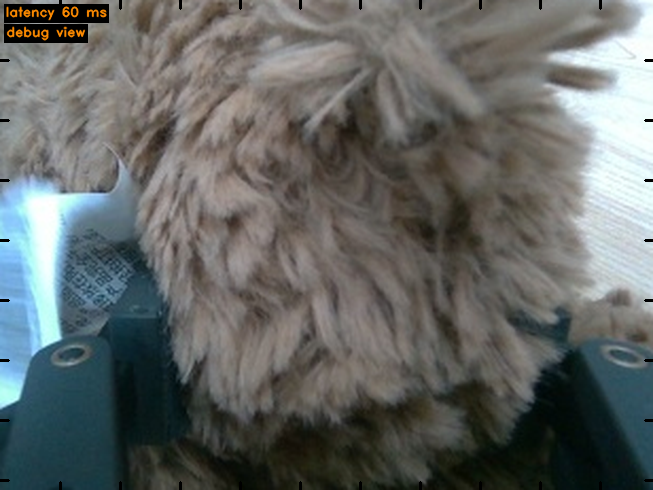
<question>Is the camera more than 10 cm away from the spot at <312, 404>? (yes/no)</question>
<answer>No</answer>
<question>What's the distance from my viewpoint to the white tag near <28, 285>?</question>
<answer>Along the camera's viewing axis, the white tag near <28, 285> is 8.5 cm out.</answer>
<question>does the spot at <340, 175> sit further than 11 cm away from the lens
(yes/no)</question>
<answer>No</answer>
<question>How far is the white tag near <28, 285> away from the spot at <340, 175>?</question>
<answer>The distance of the white tag near <28, 285> from the spot at <340, 175> is about 6.5 cm.</answer>
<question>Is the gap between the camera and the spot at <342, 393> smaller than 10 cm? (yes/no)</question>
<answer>Yes</answer>
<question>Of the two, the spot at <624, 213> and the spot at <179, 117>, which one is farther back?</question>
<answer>Of the spot at <624, 213> and the spot at <179, 117>, the one sitting further away is the spot at <624, 213>.</answer>
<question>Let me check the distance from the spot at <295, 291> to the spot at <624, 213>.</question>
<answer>The segment joining the spot at <295, 291> and the spot at <624, 213> has a length of 14.9 cm.</answer>
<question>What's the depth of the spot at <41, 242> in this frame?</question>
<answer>The spot at <41, 242> lies at roughly 8.4 cm from the camera.</answer>
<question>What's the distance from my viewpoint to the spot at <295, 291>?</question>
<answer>The distance from the camera to the spot at <295, 291> comes out to 7.0 cm.</answer>
